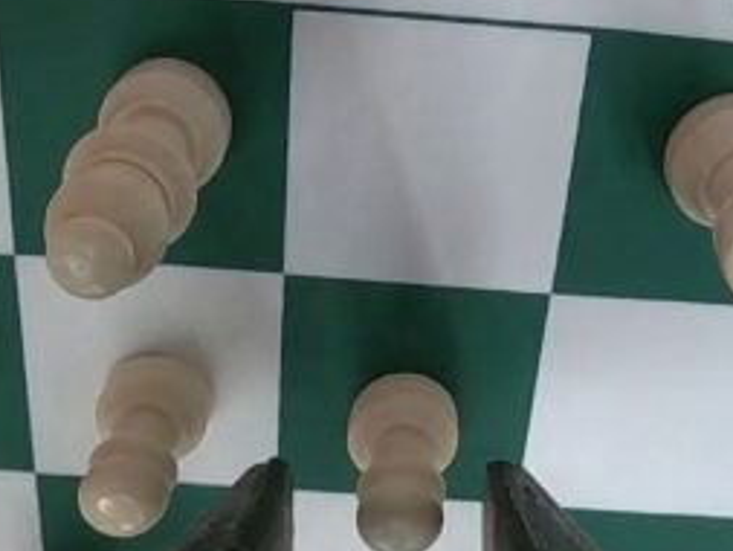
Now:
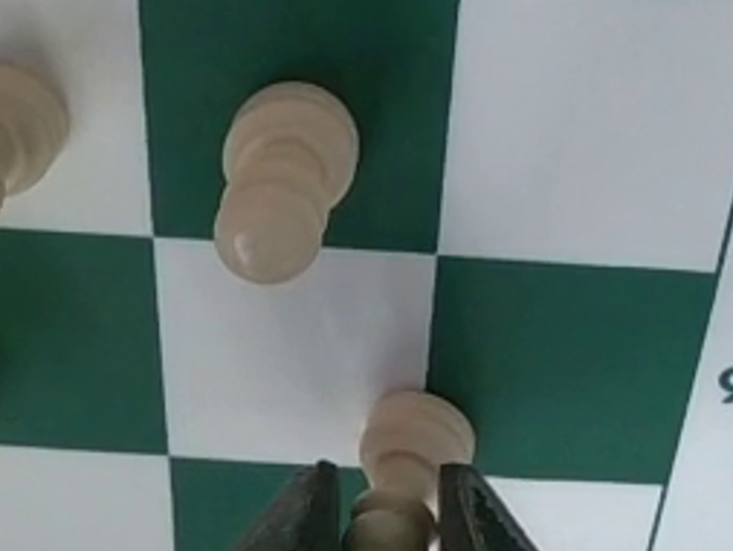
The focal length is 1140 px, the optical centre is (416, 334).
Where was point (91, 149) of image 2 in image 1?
[231, 423]
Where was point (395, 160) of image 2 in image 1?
[486, 432]
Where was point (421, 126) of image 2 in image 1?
[509, 406]
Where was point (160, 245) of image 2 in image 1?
hidden
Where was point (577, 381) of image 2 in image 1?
out of view
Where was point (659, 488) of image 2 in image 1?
out of view
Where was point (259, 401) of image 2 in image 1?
out of view
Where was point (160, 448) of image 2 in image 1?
out of view
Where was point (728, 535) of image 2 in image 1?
out of view
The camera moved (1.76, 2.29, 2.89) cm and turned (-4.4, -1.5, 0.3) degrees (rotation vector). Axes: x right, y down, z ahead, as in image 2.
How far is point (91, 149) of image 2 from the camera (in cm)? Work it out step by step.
In image 1: (231, 423)
Lens distortion: small
Without the rotation = (231, 423) rotated by (4.4, 1.5, -0.3) degrees = (262, 336)
Shift in y = 336 - 149 = 187 px
Pixels from centre = 336 - 334 = 2 px
Depth = (focal length * move down - pixels from centre * move ahead) / shift = (1140 * 2.29 - 2 * 2.89) / 187 = (2610.6 - 5.78) / 187 = 2604.82 / 187 = 13.9 cm
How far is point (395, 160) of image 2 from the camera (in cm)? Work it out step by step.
In image 1: (486, 432)
Lens distortion: small
Without the rotation = (486, 432) rotated by (4.4, 1.5, -0.3) degrees = (516, 344)
Shift in y = 344 - 160 = 184 px
Pixels from centre = 344 - 334 = 10 px
Depth = (focal length * move down - pixels from centre * move ahead) / shift = (1140 * 2.29 - 10 * 2.89) / 184 = (2610.6 - 28.9) / 184 = 2581.7 / 184 = 14.0 cm
